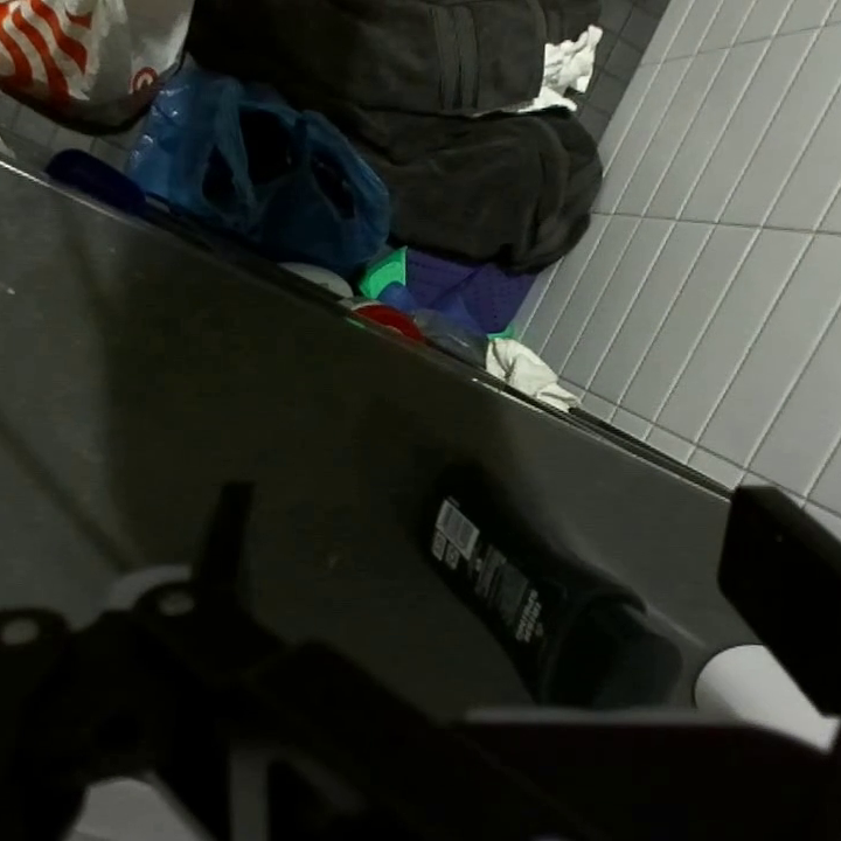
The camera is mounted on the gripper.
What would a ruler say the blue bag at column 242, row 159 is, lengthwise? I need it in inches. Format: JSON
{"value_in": 13.7}
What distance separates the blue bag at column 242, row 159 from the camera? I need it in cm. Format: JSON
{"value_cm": 83.7}
